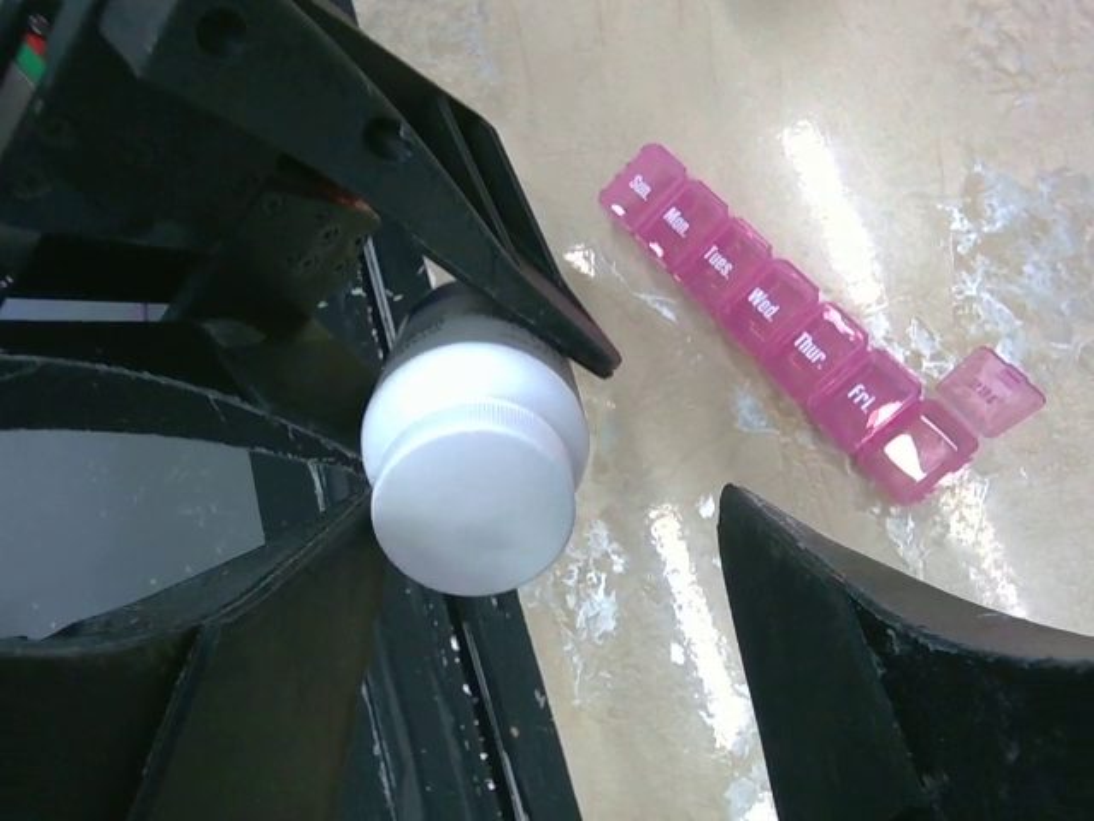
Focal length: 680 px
Q: Tell me how wide the white cap is.
A: 3.8cm.
Q: I want to know how far the pink pill-organiser strip at 795,325 is from the camera.
A: 28.7cm.
